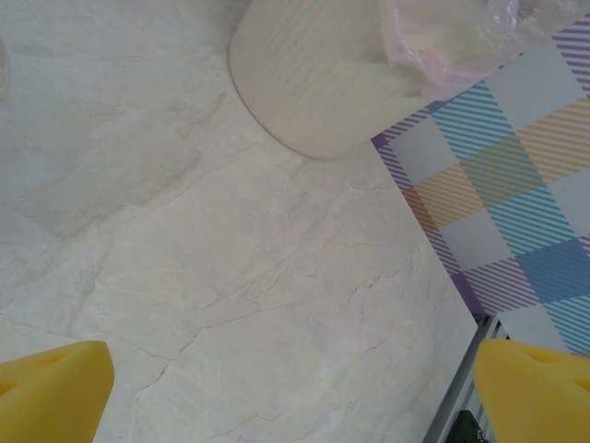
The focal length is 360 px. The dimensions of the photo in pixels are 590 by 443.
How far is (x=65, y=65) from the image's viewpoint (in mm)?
313

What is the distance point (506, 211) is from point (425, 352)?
10.35 inches

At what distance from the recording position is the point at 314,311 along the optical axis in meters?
0.38

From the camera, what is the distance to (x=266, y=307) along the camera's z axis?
34.6 centimetres

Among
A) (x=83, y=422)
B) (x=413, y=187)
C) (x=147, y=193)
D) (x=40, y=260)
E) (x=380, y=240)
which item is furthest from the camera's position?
(x=413, y=187)

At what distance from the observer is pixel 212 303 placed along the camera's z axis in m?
0.31

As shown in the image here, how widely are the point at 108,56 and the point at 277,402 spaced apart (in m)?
0.36

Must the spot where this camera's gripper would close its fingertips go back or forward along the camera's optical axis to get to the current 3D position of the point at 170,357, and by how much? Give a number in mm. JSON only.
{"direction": "forward", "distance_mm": 183}

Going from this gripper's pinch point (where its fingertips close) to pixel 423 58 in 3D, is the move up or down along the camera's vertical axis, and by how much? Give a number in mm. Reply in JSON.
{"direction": "up", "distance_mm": 172}

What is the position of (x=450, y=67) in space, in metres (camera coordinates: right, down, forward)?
(0.140, -0.135, 0.313)

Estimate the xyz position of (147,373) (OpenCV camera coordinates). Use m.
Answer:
(-0.104, 0.110, 0.263)

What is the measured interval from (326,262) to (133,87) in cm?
27.1

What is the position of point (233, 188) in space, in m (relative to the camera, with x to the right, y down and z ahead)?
(-0.058, -0.035, 0.375)

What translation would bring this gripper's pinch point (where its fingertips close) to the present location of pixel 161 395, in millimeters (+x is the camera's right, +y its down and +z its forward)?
(-94, 91, 170)

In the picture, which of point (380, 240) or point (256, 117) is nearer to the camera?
point (256, 117)

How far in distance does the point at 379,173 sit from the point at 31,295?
0.46 meters

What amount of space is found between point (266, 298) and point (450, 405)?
0.972ft

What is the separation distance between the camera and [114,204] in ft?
0.96

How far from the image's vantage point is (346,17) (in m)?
0.31

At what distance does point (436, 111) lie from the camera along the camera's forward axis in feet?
1.88

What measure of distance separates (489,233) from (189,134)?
1.616ft

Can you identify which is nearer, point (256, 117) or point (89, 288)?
point (89, 288)

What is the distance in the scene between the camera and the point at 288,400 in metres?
0.32

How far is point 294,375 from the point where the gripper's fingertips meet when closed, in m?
0.27

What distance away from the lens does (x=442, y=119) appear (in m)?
0.57

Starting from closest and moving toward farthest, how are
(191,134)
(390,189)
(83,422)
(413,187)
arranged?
(83,422) < (191,134) < (390,189) < (413,187)

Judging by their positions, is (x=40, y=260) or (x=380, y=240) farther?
(x=380, y=240)
